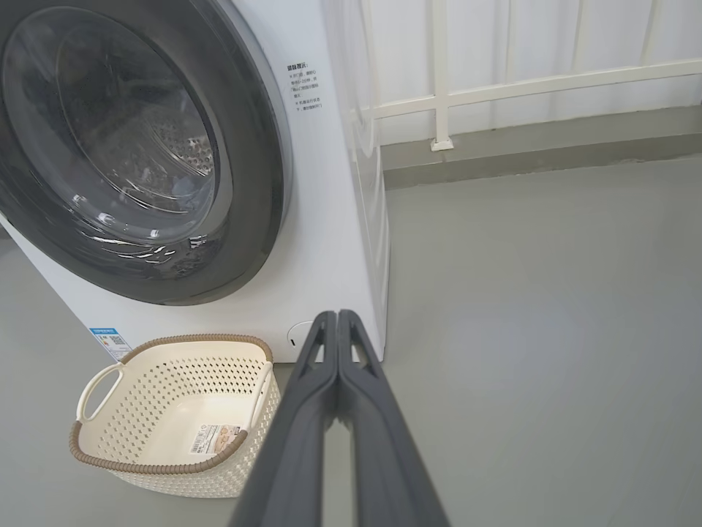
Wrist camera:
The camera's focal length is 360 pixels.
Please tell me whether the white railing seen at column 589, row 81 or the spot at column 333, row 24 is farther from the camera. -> The white railing seen at column 589, row 81.
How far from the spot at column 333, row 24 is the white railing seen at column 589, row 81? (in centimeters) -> ~97.0 centimeters.
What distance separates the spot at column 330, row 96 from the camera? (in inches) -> ~13.7 inches.
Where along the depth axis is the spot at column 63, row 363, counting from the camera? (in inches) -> ~29.9 inches.
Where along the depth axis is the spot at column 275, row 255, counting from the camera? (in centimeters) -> ~48.0 centimeters.
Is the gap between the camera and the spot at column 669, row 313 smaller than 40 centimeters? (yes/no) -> No.
